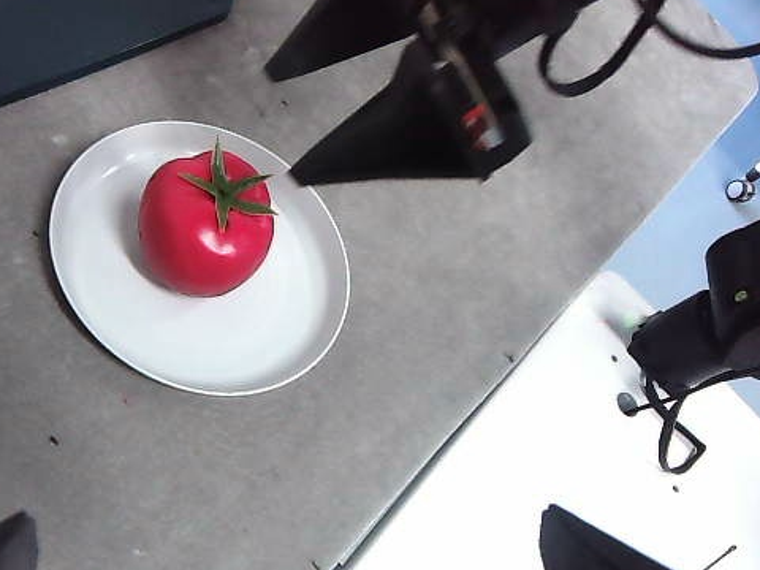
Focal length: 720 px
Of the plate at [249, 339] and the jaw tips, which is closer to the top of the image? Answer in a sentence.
The plate at [249, 339] is nearer the top of the image than the jaw tips.
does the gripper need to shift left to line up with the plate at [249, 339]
yes
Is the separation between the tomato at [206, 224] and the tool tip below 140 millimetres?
no
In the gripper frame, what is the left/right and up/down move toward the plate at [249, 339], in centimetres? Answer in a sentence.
The gripper should go 2.6 centimetres to the left and 7.4 centimetres down.
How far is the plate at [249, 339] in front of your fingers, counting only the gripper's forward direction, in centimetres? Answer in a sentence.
Only counting the approach direction, the plate at [249, 339] is forward of the fingertip plane by 31.1 centimetres.
